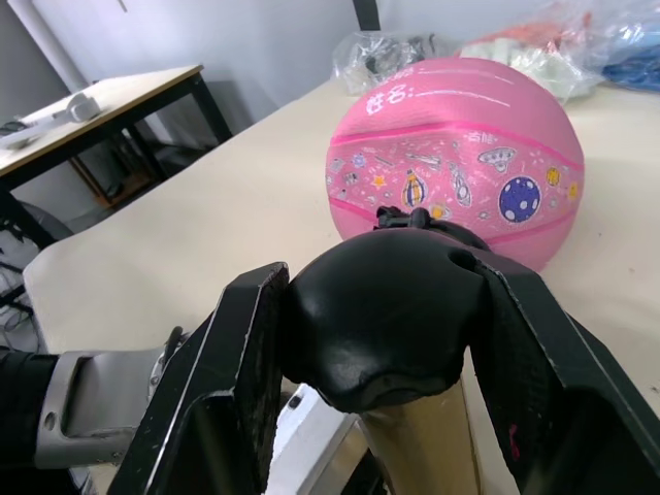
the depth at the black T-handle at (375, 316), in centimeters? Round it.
approximately 7 centimeters

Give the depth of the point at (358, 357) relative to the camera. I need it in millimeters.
approximately 69 millimeters

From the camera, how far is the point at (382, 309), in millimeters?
approximately 73 millimeters

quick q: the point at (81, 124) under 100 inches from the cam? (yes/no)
yes

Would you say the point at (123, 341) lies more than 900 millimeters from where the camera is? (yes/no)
no

